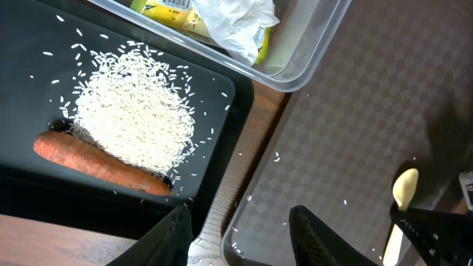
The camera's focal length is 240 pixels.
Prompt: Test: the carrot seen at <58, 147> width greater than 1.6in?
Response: nope

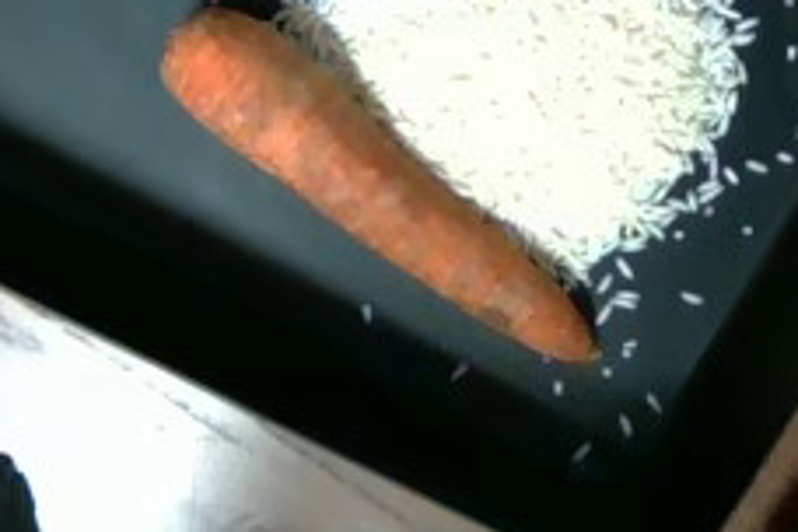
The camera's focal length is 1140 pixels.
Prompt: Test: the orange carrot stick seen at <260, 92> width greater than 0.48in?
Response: yep

